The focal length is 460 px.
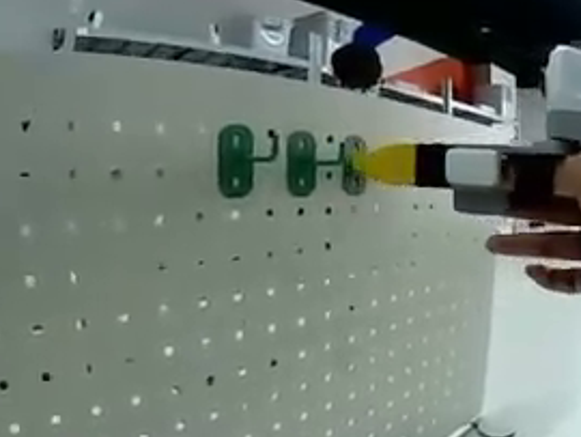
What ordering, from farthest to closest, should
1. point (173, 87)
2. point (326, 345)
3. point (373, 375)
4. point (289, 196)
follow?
point (373, 375) → point (326, 345) → point (289, 196) → point (173, 87)

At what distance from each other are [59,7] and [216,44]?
1051mm

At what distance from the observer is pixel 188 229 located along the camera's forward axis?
26.3cm

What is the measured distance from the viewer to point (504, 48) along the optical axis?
439.3cm

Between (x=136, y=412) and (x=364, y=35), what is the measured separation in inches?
168.91

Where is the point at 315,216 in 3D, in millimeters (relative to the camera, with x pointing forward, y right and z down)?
(323, 17, -2)

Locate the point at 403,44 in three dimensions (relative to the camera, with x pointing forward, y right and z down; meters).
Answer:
(4.492, 1.136, -1.872)

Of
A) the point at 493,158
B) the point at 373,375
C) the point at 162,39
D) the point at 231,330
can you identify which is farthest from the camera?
the point at 162,39

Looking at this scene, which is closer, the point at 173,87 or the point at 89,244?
the point at 89,244

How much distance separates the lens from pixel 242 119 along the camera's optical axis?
280 millimetres

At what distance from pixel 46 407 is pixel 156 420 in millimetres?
71

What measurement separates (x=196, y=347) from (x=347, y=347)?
0.134 m

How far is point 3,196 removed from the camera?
19.6 centimetres

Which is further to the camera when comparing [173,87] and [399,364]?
[399,364]

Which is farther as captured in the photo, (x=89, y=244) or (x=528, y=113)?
(x=528, y=113)

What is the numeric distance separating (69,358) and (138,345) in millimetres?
43

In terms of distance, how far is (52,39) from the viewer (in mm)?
2294

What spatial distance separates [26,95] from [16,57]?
0.022 metres

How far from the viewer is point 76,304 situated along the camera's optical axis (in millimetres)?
223

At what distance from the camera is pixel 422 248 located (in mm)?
405

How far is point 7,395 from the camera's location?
19.6cm

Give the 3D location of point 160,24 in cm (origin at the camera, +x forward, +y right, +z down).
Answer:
(272.3, -89.0, -126.1)

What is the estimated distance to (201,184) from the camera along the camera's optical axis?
10.49 inches
